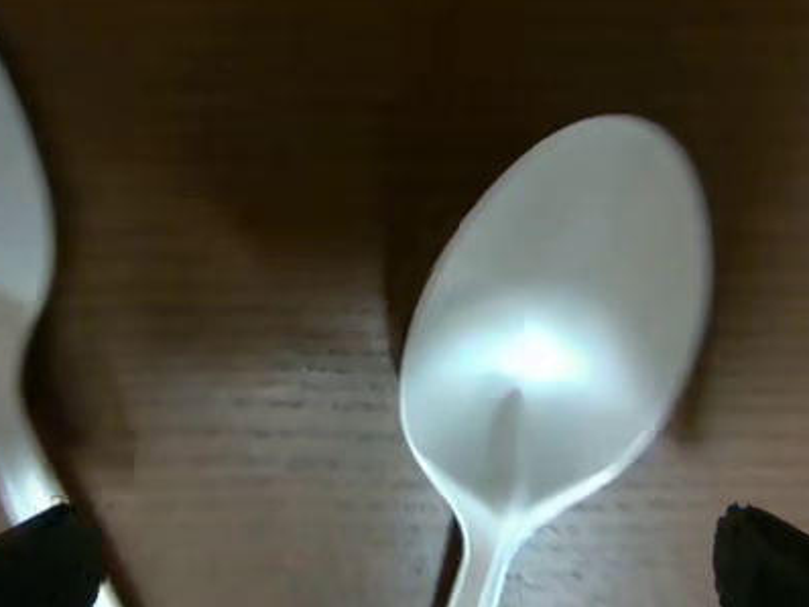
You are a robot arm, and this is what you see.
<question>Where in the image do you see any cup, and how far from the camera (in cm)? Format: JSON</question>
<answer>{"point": null, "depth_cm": null}</answer>
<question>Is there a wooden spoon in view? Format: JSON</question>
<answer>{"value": false}</answer>
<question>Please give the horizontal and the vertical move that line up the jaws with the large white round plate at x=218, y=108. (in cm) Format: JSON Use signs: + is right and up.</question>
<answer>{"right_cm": null, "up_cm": null}</answer>
